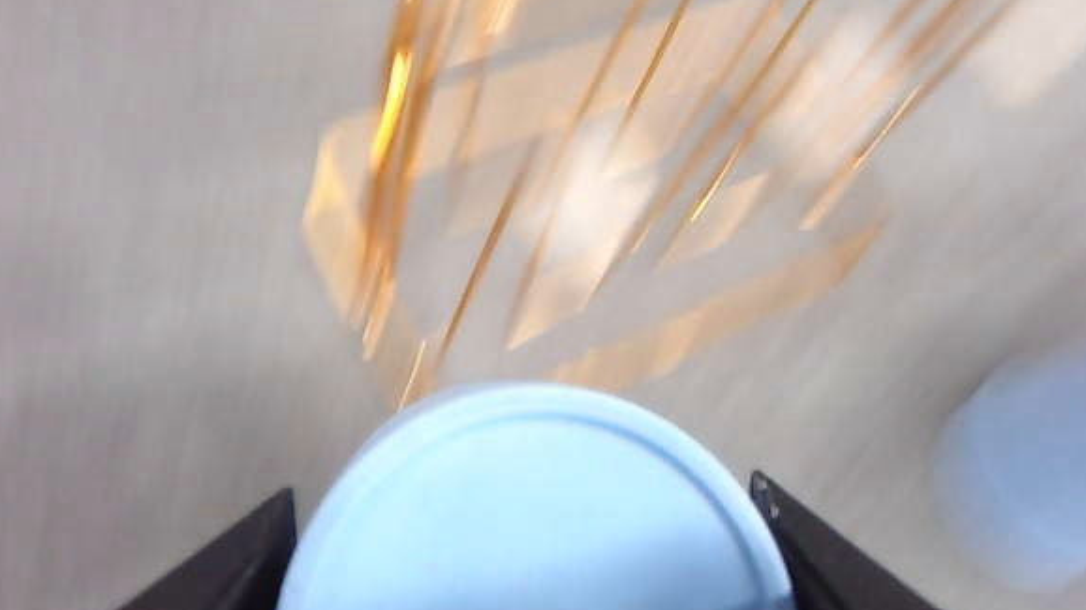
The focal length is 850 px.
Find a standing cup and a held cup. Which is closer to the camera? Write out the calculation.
Standing cup: at (1019, 466), depth ≈ 36.3 cm
Held cup: at (536, 582), depth ≈ 9.5 cm
Compare the depths: 9.5 < 36.3
Closer: held cup
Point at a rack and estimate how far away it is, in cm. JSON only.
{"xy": [611, 177], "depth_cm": 42.0}
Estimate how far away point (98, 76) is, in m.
0.385
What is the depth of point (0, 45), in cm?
38.1
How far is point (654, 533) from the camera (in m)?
0.097
